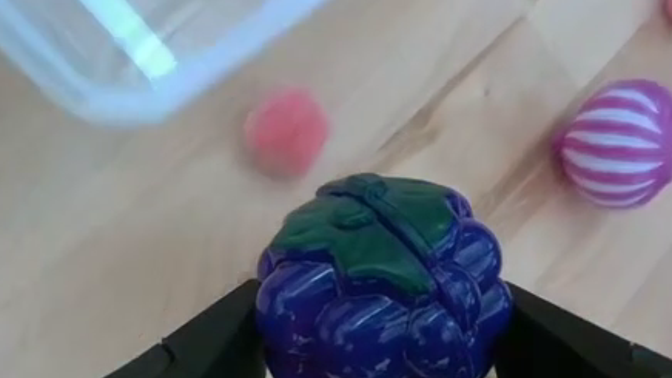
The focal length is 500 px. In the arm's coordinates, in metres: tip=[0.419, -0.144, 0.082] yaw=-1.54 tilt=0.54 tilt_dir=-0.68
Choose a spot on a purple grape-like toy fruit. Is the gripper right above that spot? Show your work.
Purple grape-like toy fruit: at (381, 317)
Spot straight below the gripper: (386, 307)
Gap right in the picture: about -0.016 m
Gap up in the picture: about 0.003 m
Picture right, in the arm's axes = (cos(yaw), sin(yaw)) = (cos(-1.54), sin(-1.54)) = (0.031, -1.000)
Picture up, in the arm's axes = (-sin(yaw), cos(yaw)) = (1.000, 0.031)
Move = gap right * picture right + gap up * picture up = -0.016 * (0.031, -1.000) + 0.003 * (1.000, 0.031) = (0.003, 0.016) m
New position = tip + move = (0.419, -0.144) + (0.003, 0.016) = (0.422, -0.128) m
Distance to move = sqrt(0.003^2 + 0.016^2) = 0.016 m
Lined up (within 0.02 m)? 0.016 < 0.02, so yes
